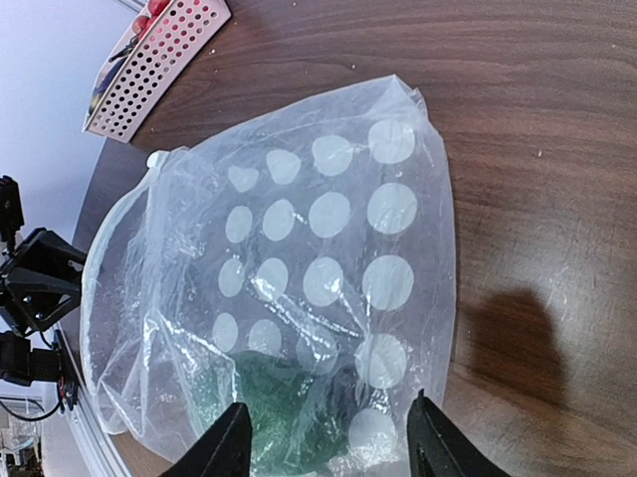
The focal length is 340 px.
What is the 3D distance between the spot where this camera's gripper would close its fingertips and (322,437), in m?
0.074

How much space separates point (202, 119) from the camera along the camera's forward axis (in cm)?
33.8

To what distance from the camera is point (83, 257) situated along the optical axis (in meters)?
0.257

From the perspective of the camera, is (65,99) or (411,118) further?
(65,99)

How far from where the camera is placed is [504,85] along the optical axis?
16.1cm

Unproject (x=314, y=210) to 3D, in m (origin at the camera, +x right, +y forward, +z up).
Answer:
(-0.006, 0.203, 0.016)

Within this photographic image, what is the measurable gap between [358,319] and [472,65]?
165mm

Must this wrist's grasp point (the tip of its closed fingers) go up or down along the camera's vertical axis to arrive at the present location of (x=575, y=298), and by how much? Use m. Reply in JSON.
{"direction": "up", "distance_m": 0.027}

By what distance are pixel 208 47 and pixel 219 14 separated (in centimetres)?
4.9

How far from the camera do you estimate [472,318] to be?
0.481ft

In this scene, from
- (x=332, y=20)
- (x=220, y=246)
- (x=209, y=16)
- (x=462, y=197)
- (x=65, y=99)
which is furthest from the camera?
(x=65, y=99)

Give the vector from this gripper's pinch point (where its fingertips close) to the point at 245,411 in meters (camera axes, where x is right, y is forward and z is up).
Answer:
(-0.025, 0.000, 0.001)

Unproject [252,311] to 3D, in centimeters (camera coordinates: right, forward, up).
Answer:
(-4.4, 20.4, -4.7)

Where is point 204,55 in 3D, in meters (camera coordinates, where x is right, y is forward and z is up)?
(-0.162, 0.395, 0.247)

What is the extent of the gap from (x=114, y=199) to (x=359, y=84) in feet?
1.372

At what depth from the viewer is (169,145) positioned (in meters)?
0.370

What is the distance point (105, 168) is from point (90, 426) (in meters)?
0.451

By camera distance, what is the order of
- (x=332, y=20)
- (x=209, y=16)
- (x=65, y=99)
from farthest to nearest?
(x=65, y=99) > (x=209, y=16) > (x=332, y=20)

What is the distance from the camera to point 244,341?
19.8 cm

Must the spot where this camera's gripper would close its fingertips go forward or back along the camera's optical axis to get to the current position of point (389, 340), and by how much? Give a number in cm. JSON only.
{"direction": "forward", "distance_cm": 6.8}

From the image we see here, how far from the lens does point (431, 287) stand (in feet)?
0.525

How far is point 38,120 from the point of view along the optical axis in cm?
50.0

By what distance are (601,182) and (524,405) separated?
0.365 ft

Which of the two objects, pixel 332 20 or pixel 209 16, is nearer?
pixel 332 20

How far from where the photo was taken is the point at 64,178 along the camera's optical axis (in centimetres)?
57.2

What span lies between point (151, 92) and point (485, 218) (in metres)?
0.473

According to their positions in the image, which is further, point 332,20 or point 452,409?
point 332,20
